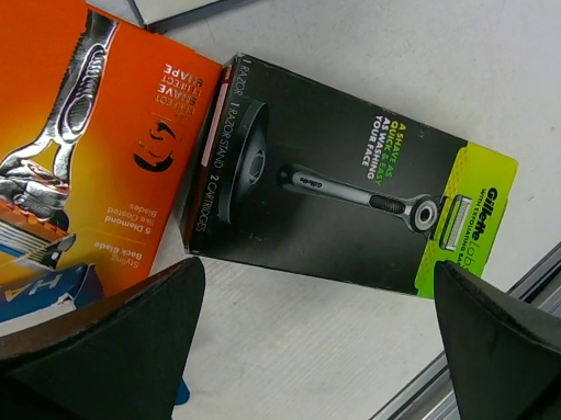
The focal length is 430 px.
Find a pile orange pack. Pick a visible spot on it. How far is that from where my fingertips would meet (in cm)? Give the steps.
Where the fingertips would meet: pixel (320, 267), depth ≈ 14.9 cm
Pile orange pack: pixel (99, 102), depth ≈ 20.1 cm
Forward = object depth - fingertip depth = 20.1 - 14.9 = 5.2 cm
Right of the fingertips ≈ -10.6 cm
Down from the fingertips ≈ -7.1 cm
Total distance = sqrt(forward^2 + right^2 + down^2) = sqrt(5.2^2 + (-10.6)^2 + (-7.1)^2) = 13.8 cm
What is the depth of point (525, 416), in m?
0.081
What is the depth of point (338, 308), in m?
0.304
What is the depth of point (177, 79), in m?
0.211
